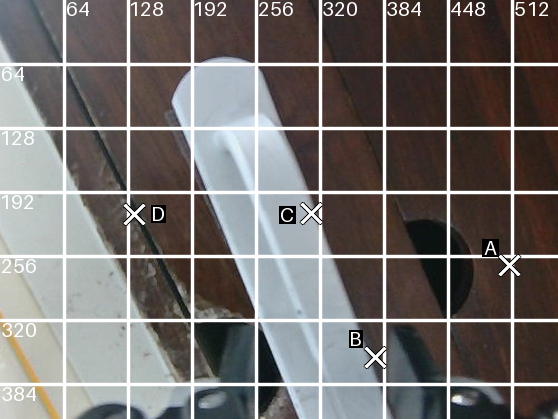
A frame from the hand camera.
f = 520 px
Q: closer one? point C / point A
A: Point C
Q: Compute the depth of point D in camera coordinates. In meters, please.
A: 0.166 m
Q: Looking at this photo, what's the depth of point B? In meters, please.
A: 0.180 m
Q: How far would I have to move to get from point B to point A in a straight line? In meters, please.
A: 0.061 m
